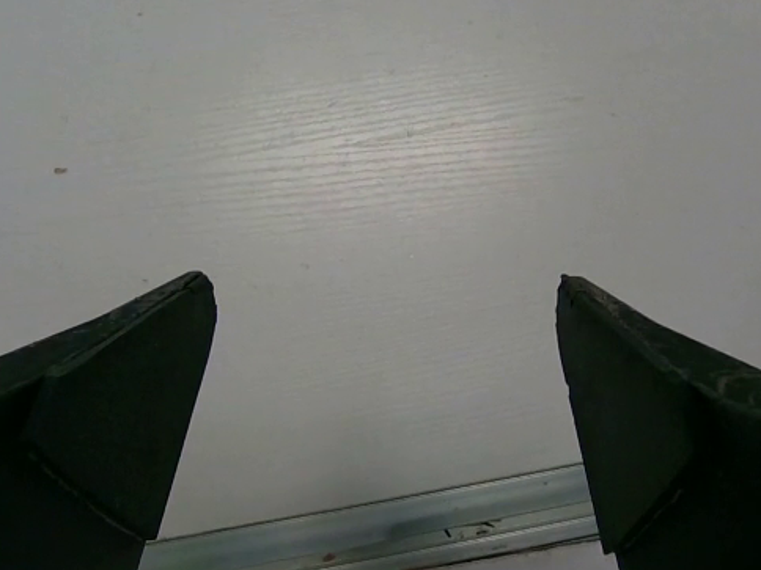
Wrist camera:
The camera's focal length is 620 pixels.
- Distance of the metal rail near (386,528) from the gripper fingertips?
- 23.7 cm
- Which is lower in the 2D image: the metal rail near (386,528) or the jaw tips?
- the metal rail near (386,528)
